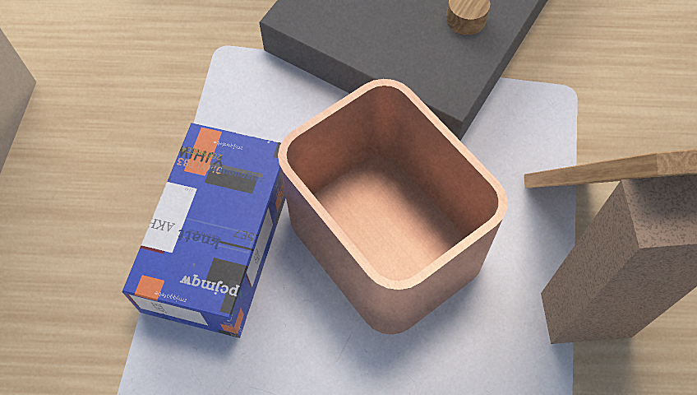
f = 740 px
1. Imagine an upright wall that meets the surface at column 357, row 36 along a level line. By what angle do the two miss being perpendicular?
0°
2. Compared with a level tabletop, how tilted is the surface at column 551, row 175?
90°
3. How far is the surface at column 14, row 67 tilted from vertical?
0°
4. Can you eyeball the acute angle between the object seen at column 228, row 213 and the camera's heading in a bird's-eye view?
15°
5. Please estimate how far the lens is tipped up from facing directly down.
26°
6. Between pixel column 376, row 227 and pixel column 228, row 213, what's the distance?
9.6cm
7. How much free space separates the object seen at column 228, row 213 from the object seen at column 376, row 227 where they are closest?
0.6cm
